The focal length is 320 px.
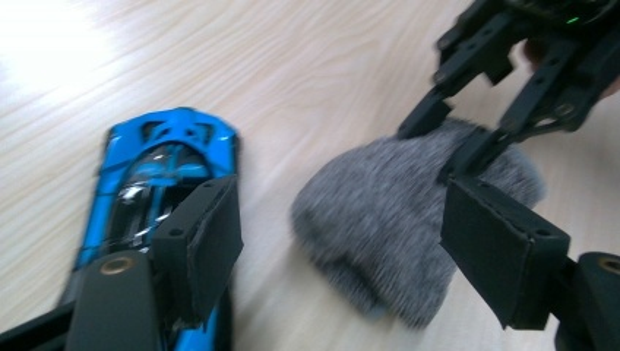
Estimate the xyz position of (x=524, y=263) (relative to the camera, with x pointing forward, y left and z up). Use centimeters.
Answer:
(6.7, -4.6, -1.9)

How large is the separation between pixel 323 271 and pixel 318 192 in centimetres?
4.1

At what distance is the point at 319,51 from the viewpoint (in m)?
0.263

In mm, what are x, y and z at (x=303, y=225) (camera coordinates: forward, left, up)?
(162, 3, -26)

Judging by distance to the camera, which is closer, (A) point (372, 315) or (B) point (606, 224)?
(A) point (372, 315)

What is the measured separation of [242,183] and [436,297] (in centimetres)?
11.9

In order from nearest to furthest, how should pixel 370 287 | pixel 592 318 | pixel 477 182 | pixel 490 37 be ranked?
pixel 592 318
pixel 477 182
pixel 370 287
pixel 490 37

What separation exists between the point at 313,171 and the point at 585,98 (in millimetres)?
138

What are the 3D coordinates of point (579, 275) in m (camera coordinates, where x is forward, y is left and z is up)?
(0.060, -0.052, -0.019)

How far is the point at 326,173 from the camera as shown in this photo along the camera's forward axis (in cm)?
16.9

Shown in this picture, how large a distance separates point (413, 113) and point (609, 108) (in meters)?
0.246

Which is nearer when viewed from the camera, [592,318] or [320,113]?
[592,318]

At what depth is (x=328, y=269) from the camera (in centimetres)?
16.2

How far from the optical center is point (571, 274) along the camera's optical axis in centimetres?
6.5

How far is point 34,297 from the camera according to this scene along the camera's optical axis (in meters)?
0.137

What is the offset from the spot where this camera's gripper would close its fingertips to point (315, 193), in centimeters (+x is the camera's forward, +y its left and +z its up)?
(5.0, 0.7, -0.3)

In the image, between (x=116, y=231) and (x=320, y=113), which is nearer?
(x=116, y=231)

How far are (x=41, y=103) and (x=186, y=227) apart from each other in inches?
7.28

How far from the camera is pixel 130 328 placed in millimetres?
50

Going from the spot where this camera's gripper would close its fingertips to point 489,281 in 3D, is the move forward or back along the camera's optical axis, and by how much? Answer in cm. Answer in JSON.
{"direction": "back", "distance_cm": 3.5}

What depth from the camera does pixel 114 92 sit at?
0.663 ft

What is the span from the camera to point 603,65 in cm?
13.8

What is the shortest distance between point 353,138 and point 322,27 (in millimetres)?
125

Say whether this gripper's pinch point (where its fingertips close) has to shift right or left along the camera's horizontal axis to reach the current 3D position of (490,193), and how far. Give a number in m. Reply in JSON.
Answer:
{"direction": "right", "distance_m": 0.039}

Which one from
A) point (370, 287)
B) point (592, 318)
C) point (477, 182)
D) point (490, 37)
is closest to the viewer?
point (592, 318)

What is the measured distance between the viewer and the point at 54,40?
0.708 feet

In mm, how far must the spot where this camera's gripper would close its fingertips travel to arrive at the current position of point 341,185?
51
